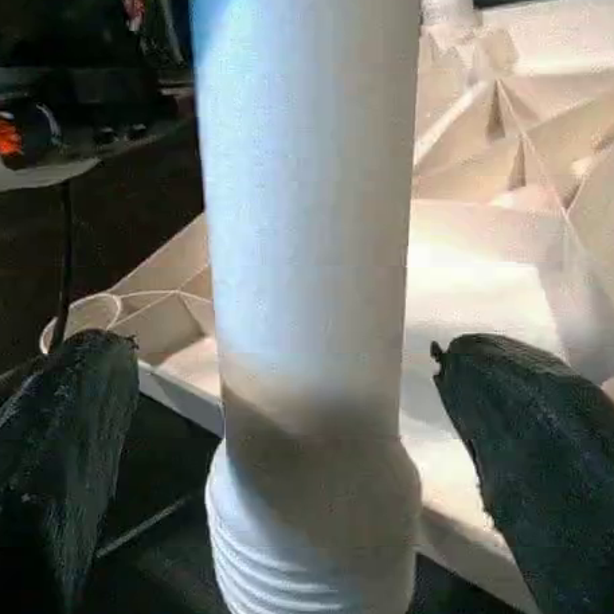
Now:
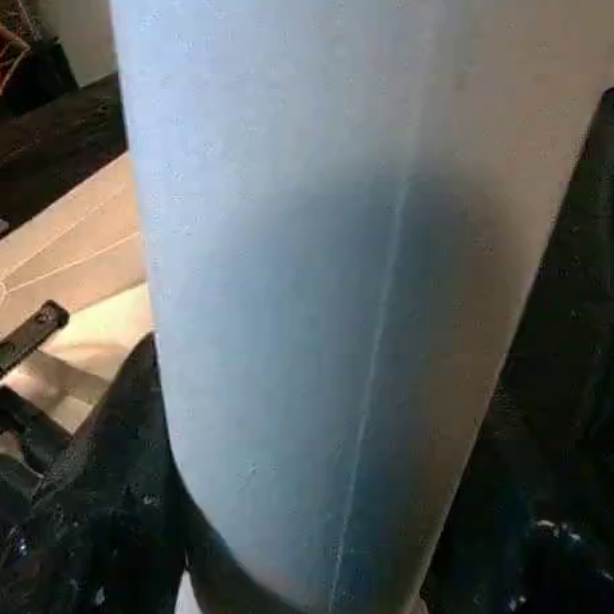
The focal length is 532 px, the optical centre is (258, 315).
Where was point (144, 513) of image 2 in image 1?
on the gripper
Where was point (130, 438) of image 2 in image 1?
on the gripper
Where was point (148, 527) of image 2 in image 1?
on the gripper
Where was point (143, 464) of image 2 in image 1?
on the gripper
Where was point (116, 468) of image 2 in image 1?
on the gripper
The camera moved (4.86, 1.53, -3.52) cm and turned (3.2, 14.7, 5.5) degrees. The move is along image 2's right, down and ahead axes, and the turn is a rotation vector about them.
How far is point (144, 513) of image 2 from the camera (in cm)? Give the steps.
In image 1: it moves with the camera, so can't triangulate
Depth ≈ 6.5 cm
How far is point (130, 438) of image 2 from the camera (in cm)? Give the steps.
In image 1: it moves with the camera, so can't triangulate
Depth ≈ 7.1 cm
